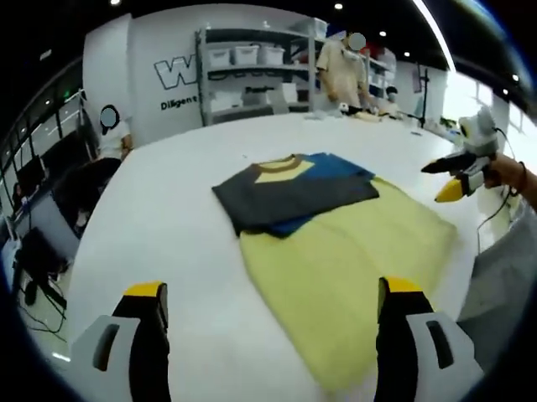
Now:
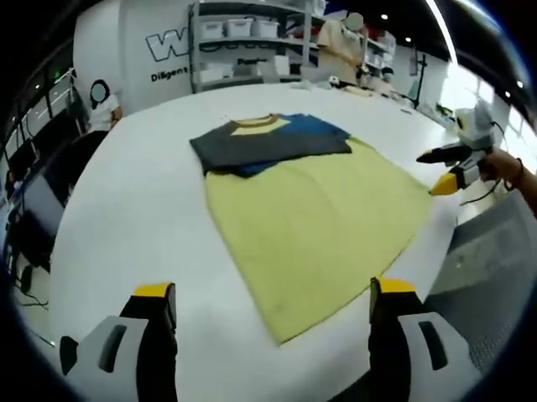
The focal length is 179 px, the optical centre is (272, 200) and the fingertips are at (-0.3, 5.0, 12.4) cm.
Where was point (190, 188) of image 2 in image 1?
[224, 251]
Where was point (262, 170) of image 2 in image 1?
[296, 228]
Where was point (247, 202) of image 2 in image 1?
[287, 268]
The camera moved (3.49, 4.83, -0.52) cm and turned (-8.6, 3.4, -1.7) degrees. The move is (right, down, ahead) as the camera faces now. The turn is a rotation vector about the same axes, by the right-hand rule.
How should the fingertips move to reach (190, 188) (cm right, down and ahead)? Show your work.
Same point in image 1: (224, 251)
Lens distortion: too large to triangulate
Depth by eye: about 24.0 cm
Right of the camera: about -11.8 cm
Down from the camera: about -1.8 cm
From the fingertips = (right, down, depth) - fingertips = (-11.8, -1.8, 24.0) - (-0.3, 5.0, 12.4) = (-11.5, -6.8, 11.6) cm
Between the fingers? no
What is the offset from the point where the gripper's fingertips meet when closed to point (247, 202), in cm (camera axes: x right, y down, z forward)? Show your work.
Same point in image 1: (287, 268)
Lens distortion: too large to triangulate
Depth by eye: about 22.2 cm
Right of the camera = (x - centre x) * depth / focal length = (247 - 272) * 22.2 / 179 = -3.1 cm
Down from the camera = (y - centre y) * depth / focal length = (202 - 200) * 22.2 / 179 = 0.2 cm
From the fingertips = (right, down, depth) - fingertips = (-3.1, 0.2, 22.2) - (-0.3, 5.0, 12.4) = (-2.8, -4.8, 9.8) cm
Between the fingers? no
